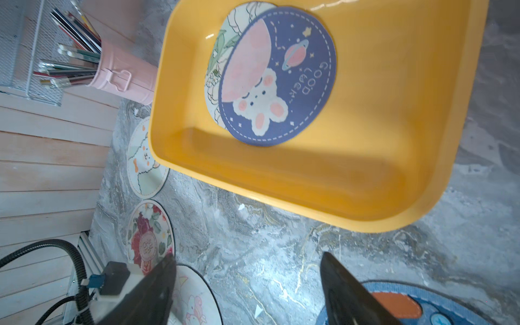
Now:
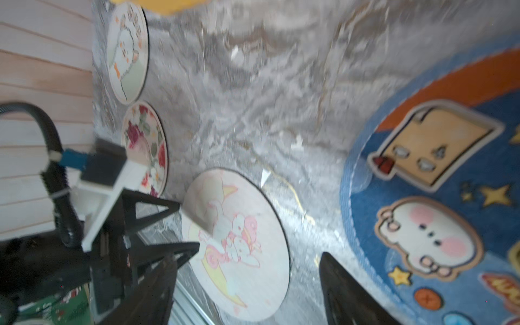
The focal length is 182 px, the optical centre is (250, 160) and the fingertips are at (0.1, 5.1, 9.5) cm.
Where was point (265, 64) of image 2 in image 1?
[263, 227]
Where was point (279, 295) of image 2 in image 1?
out of view
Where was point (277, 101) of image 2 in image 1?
[270, 258]
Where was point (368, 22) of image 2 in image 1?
[329, 236]
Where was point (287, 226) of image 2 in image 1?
out of view
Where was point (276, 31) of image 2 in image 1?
[273, 210]
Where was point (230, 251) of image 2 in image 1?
out of view
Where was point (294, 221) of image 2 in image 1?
out of view
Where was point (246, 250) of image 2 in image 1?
out of view
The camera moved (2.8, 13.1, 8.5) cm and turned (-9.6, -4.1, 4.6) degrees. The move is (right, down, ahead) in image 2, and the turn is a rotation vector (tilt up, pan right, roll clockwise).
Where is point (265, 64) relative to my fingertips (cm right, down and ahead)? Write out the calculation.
In image 1: (263, 227)
Lens distortion: small, but non-square pixels can throw off triangulation
Depth ≈ 18.1 cm
Right of the camera ≈ 1.4 cm
Down from the camera ≈ -8.9 cm
From the fingertips = (right, down, depth) − fingertips = (1.4, -8.9, 18.1) − (0.1, 5.1, 9.5) = (1.3, -14.0, 8.6) cm
Between the fingers? no
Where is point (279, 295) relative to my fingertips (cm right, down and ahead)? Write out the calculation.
In image 1: out of view, so can't triangulate
Depth ≈ 19.5 cm
Right of the camera ≈ 3.1 cm
Down from the camera ≈ 13.5 cm
From the fingertips = (right, down, depth) − fingertips = (3.1, 13.5, 19.5) − (0.1, 5.1, 9.5) = (3.0, 8.4, 10.0) cm
Between the fingers? no
